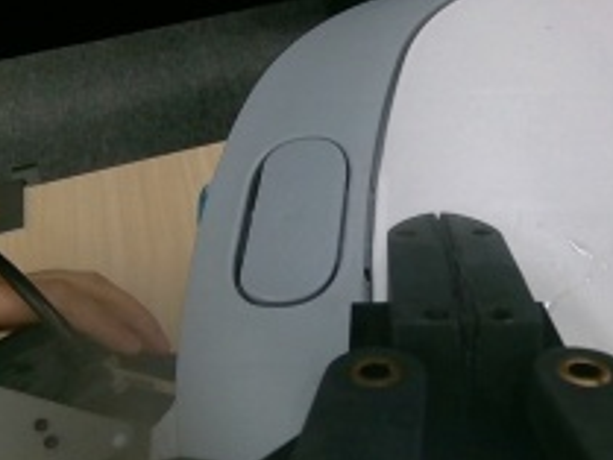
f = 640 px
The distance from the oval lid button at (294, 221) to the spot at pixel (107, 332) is 7.6 in.
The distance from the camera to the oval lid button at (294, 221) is 5.0 in.
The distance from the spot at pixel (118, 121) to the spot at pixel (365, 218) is 56.1 in.
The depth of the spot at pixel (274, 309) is 4.6 in.
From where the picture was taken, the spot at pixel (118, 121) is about 57.7 in away.
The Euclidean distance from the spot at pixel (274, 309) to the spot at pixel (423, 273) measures 1.5 in.
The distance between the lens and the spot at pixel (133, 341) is 12.0 in.
